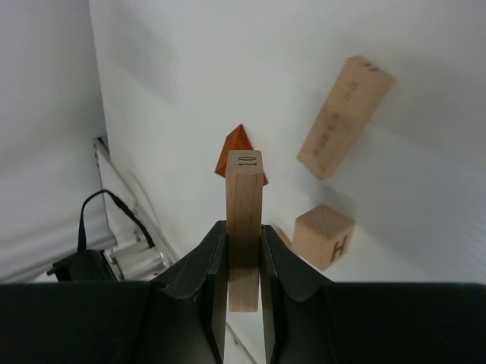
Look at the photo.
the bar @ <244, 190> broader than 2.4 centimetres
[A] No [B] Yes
A
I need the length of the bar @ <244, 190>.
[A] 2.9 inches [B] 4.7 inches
A
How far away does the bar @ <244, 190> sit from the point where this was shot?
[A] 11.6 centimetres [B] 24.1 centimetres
A
